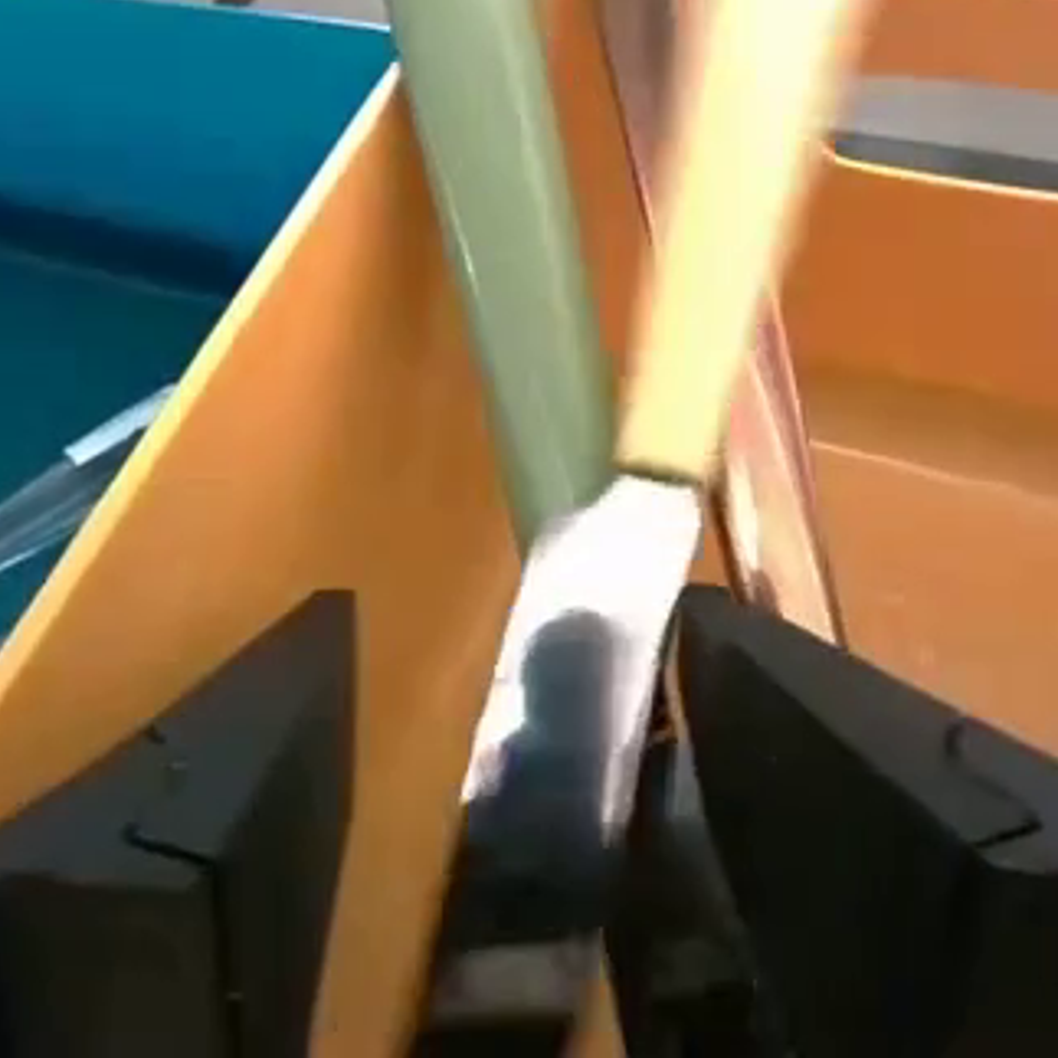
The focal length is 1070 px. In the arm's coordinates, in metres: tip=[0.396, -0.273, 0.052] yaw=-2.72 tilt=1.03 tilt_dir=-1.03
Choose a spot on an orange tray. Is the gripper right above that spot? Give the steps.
Orange tray: at (1033, 538)
Going straight down, the gripper lands at: (540, 642)
Offset right in the picture ≈ 0.072 m
Offset up in the picture ≈ 0.039 m
Picture right, in the arm's axes = (cos(yaw), sin(yaw)) = (cos(-2.72), sin(-2.72)) = (-0.912, -0.409)
Picture up, in the arm's axes = (-sin(yaw), cos(yaw)) = (0.409, -0.912)
Move = offset right * picture right + offset up * picture up = 0.072 * (-0.912, -0.409) + 0.039 * (0.409, -0.912) = (-0.050, -0.065) m
Goal = tip + move = (0.396, -0.273) + (-0.050, -0.065) = (0.346, -0.338) m
Length of the move = sqrt((-0.050)^2 + (-0.065)^2) = 0.082 m
Lined up (within 0.02 m)? 0.082 >= 0.02, so no
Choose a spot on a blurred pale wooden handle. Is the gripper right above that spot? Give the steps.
Blurred pale wooden handle: at (755, 142)
Going straight down, the gripper lands at: (540, 642)
Offset right in the picture ≈ 0.027 m
Offset up in the picture ≈ 0.037 m
Picture right, in the arm's axes = (cos(yaw), sin(yaw)) = (cos(-2.72), sin(-2.72)) = (-0.912, -0.409)
Picture up, in the arm's axes = (-sin(yaw), cos(yaw)) = (0.409, -0.912)
Move = offset right * picture right + offset up * picture up = 0.027 * (-0.912, -0.409) + 0.037 * (0.409, -0.912) = (-0.009, -0.045) m
Goal = tip + move = (0.396, -0.273) + (-0.009, -0.045) = (0.387, -0.318) m
Length of the move = sqrt((-0.009)^2 + (-0.045)^2) = 0.046 m
Lined up (within 0.02 m)? 0.046 >= 0.02, so no
